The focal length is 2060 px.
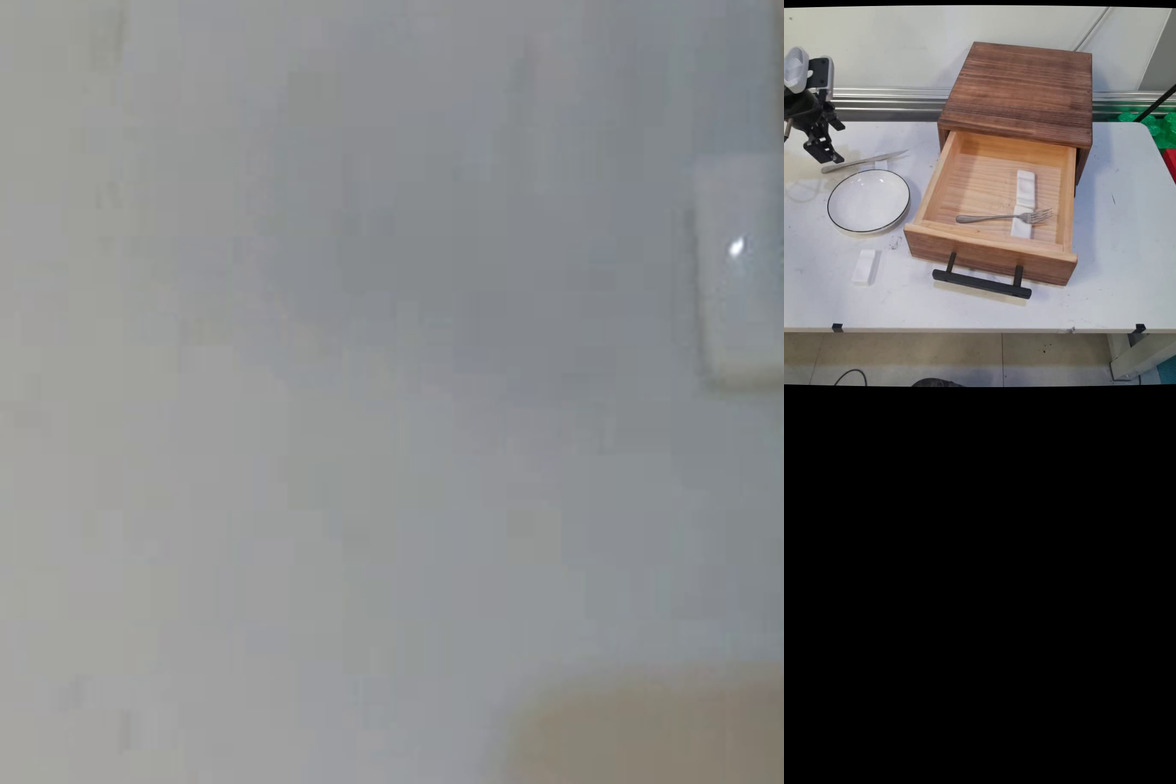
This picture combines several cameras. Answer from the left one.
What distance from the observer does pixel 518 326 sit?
308 mm

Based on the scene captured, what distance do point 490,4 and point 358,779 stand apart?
11.8 cm

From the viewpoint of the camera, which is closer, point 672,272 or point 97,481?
point 672,272

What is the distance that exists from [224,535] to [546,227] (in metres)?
0.07

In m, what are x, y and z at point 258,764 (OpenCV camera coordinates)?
(-0.020, 0.057, 0.319)

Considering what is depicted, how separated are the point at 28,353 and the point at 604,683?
10.6 centimetres

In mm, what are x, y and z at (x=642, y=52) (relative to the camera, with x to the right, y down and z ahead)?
(36, -50, 303)

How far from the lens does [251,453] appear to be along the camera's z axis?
323 mm

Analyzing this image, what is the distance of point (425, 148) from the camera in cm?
31.5

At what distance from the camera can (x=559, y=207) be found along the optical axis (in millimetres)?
306

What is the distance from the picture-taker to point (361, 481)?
0.32m

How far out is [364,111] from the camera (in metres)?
0.32

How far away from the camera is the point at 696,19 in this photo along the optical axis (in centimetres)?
30.0

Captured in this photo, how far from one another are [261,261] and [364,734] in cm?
7.4

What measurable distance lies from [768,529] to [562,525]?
31mm

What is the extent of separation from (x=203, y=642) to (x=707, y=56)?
11.7 centimetres

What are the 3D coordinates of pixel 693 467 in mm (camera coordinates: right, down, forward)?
(43, 11, 296)

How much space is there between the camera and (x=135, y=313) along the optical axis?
33.1 centimetres

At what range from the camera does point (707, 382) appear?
296 millimetres
